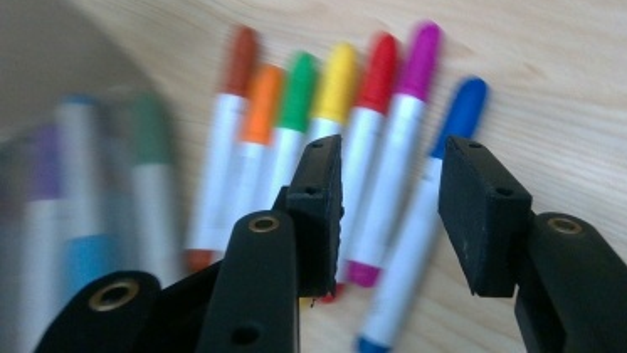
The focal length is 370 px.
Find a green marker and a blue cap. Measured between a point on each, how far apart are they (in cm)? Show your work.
Green marker: at (289, 126), depth ~ 18.4 cm
Blue cap: at (468, 103), depth ~ 17.2 cm
Gap in the image plane ~ 8.6 cm
Depth gap = 18.4 - 17.2 = 1.2 cm
Distance = sqrt(gap in the image plane**2 + depth gap**2) = sqrt(8.6**2 + 1.2**2) = 8.7 cm
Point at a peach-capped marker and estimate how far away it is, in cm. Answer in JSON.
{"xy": [266, 86], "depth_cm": 19.3}
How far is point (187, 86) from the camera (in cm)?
22.1
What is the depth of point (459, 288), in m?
0.16
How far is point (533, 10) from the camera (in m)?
0.20
